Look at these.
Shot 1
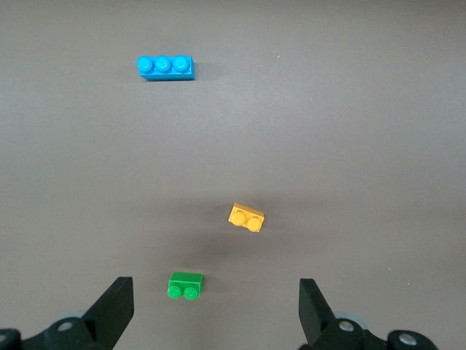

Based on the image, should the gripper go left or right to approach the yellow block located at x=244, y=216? right
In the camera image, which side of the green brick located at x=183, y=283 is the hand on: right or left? right
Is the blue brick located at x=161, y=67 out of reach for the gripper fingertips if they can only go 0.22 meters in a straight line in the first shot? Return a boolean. true
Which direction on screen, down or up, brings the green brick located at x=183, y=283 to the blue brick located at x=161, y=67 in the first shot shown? up
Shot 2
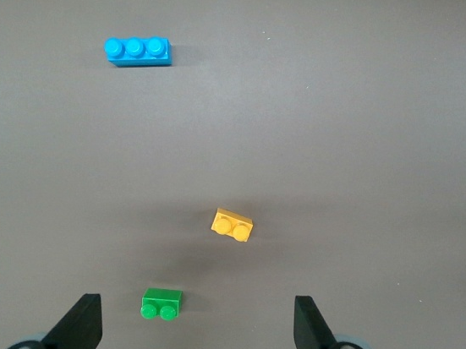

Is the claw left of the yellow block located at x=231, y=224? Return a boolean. true
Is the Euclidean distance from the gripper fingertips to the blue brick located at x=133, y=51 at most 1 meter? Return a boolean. true
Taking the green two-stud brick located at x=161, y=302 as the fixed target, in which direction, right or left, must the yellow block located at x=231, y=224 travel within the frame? left
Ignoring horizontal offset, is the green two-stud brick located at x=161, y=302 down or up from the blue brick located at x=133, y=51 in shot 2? down
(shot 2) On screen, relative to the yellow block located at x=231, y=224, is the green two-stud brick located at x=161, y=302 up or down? down
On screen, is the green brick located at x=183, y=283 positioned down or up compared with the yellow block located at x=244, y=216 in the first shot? down
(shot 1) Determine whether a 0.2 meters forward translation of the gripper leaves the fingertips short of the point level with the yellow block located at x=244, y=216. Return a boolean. true
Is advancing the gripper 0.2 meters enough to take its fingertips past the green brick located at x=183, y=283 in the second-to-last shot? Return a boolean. false
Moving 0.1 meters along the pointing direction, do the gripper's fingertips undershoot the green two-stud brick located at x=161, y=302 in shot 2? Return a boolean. true
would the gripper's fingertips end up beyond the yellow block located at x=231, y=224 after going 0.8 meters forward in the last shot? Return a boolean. true
